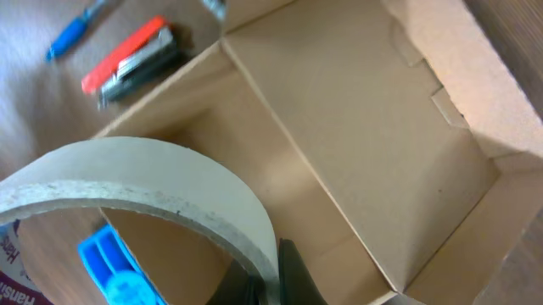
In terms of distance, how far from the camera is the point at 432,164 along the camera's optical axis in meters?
0.198

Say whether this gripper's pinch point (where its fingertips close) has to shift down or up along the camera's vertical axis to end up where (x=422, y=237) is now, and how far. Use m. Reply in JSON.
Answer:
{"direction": "down", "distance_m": 0.024}

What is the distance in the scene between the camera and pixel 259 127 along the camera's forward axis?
269mm

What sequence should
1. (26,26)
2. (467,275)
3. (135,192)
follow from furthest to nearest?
(26,26) → (467,275) → (135,192)

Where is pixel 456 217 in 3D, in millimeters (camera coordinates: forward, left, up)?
(196, -135, -47)

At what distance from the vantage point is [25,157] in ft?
1.005

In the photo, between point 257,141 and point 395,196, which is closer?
point 395,196

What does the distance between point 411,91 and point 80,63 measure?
321mm

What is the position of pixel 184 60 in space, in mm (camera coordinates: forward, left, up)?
(273, 84, 91)

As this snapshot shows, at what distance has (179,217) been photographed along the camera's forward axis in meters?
0.069

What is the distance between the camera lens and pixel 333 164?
176 mm

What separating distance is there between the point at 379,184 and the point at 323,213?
0.095 metres

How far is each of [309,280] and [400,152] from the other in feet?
0.510

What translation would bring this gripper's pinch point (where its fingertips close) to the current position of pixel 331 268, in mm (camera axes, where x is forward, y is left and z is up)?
(160, -58, -74)

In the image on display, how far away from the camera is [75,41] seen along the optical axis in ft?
0.926

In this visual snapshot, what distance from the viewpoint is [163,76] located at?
275 mm

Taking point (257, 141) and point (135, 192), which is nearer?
point (135, 192)

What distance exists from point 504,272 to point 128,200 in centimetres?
33.0

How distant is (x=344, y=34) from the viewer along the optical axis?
192mm

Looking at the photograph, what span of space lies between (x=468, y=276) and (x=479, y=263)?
0.037 feet

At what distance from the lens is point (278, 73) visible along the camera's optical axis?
17.3cm

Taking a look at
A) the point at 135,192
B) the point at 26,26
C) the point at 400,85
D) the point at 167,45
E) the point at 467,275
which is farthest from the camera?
the point at 26,26

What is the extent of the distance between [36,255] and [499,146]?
46.6 centimetres

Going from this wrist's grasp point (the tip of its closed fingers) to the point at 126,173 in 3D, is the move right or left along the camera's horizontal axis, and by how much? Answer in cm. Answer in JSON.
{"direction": "left", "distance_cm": 3.6}

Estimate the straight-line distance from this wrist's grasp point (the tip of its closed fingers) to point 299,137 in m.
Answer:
0.090

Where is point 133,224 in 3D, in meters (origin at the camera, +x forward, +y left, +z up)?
(0.204, 0.101, -0.055)

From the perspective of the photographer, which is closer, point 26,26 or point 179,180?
point 179,180
